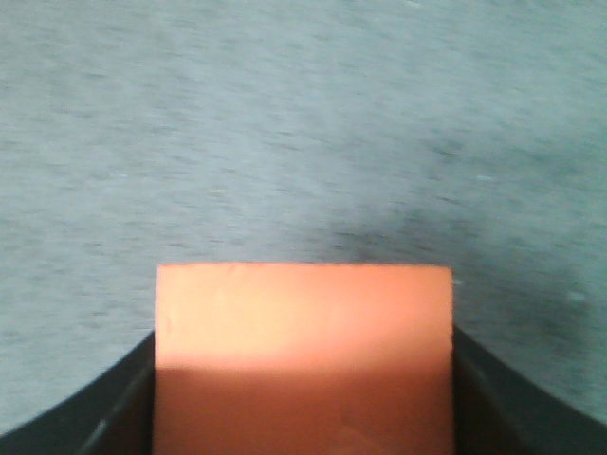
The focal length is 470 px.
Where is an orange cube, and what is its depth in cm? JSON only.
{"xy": [303, 354], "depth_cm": 9.0}
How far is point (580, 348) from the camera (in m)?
0.212
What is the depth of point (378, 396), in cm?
9.0
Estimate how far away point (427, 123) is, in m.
0.241
